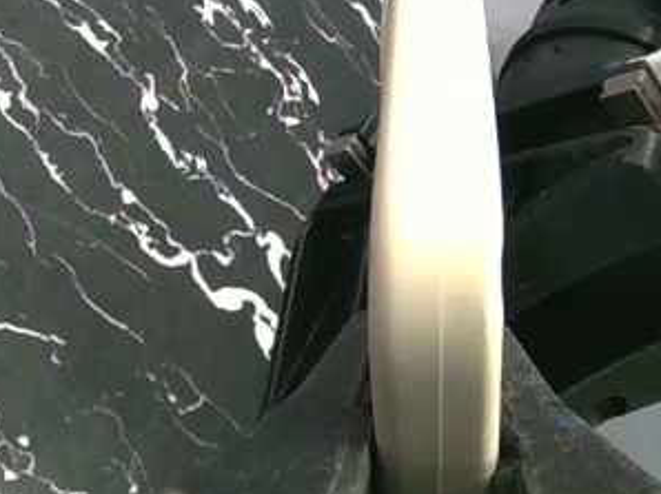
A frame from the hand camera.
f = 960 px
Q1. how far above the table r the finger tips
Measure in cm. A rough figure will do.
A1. 25 centimeters

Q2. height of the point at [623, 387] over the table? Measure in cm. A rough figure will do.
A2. 24 centimeters

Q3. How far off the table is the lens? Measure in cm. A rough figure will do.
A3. 33 centimeters

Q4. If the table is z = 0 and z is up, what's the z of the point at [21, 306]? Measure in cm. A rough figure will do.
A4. 0 centimeters

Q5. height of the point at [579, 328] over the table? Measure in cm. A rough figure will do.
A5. 24 centimeters

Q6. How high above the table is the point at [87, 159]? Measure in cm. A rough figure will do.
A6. 0 centimeters

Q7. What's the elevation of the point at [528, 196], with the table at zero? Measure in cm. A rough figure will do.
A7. 25 centimeters

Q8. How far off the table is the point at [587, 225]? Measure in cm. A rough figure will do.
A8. 26 centimeters

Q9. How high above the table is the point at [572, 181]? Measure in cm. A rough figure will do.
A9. 26 centimeters

